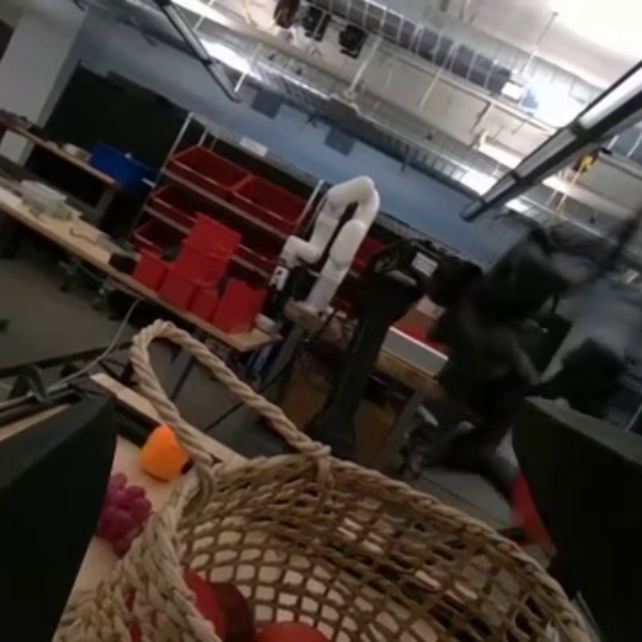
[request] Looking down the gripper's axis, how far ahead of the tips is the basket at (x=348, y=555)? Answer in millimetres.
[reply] For the fingertips to be even with the basket at (x=348, y=555), the arm must advance 272 mm.
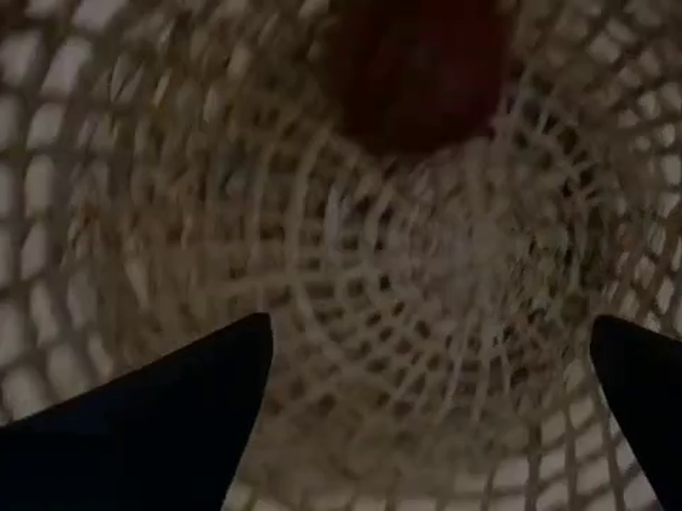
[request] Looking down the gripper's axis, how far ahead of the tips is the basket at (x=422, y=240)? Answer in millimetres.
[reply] For the fingertips to be even with the basket at (x=422, y=240), the arm must advance 156 mm.
